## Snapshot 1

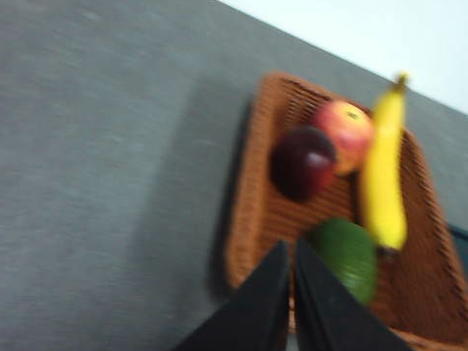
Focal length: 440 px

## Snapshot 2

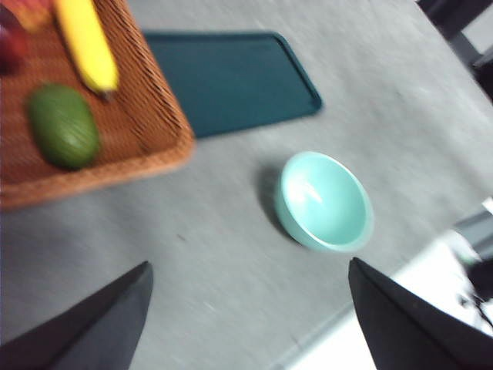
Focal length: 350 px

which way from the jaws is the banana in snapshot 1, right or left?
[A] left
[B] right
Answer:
B
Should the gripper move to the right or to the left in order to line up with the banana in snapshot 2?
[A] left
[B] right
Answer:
A
